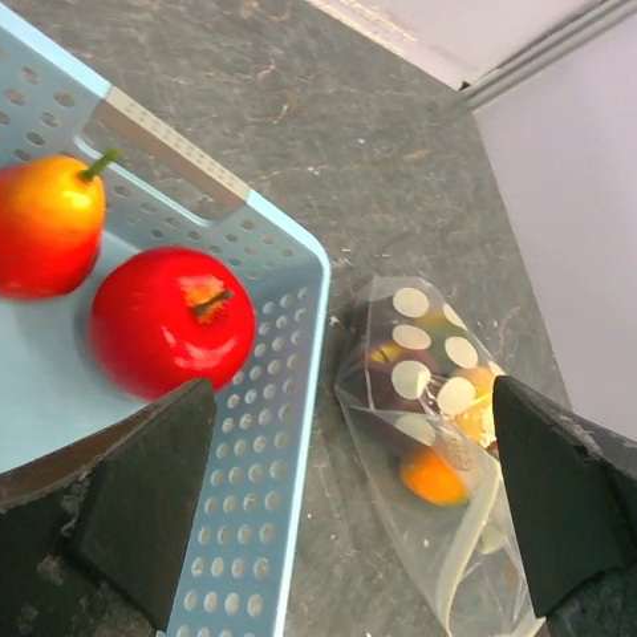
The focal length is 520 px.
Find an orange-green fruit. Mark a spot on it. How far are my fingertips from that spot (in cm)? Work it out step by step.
Where the fingertips would meet: at (350, 384), depth ~ 14.9 cm
Orange-green fruit: at (427, 477), depth ~ 39.8 cm
Forward = object depth - fingertip depth = 39.8 - 14.9 = 24.9 cm
Right of the fingertips ~ 5.6 cm
Down from the fingertips ~ 10.4 cm
Straight-line distance = sqrt(forward**2 + right**2 + down**2) = sqrt(24.9**2 + 5.6**2 + 10.4**2) = 27.6 cm
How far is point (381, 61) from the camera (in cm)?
64.7
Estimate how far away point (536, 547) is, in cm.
11.2
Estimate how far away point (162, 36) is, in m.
0.376
